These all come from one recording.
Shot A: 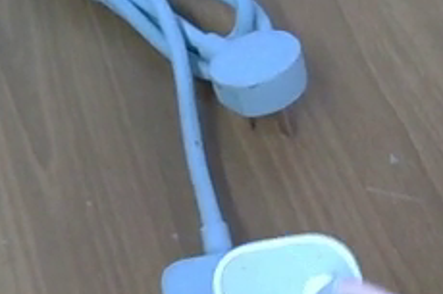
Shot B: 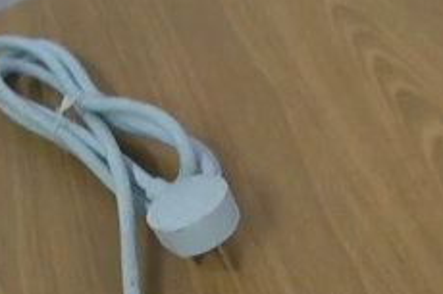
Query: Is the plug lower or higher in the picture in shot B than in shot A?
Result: lower
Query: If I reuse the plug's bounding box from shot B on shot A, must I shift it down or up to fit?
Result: up
